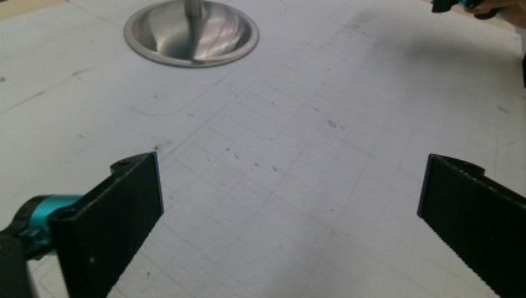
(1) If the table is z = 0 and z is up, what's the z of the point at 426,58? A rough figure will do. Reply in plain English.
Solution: It's 0 centimeters up.
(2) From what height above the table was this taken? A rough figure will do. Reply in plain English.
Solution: It's 16 centimeters up.
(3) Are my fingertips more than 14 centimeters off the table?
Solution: No
